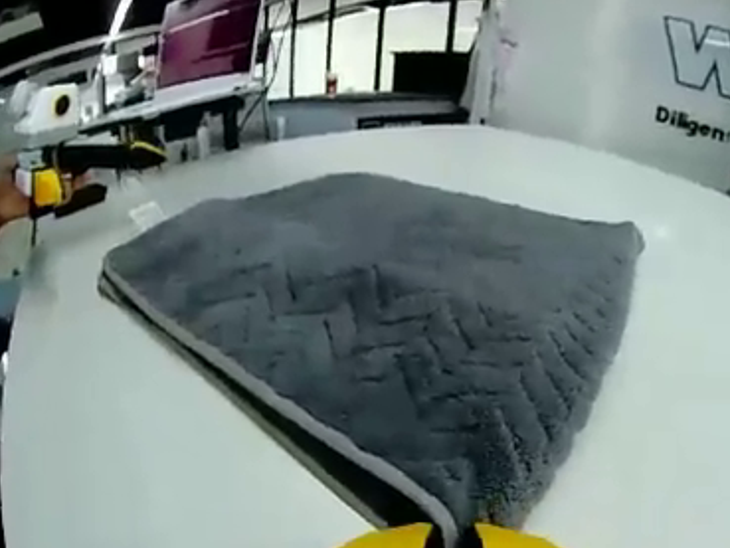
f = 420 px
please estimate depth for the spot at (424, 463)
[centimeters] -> 12.9 cm
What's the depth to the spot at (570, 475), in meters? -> 0.131 m
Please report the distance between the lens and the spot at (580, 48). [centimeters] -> 217.8 cm
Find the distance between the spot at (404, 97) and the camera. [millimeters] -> 2568 mm
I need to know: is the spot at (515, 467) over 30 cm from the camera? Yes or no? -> no
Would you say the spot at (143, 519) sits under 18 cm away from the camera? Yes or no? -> yes
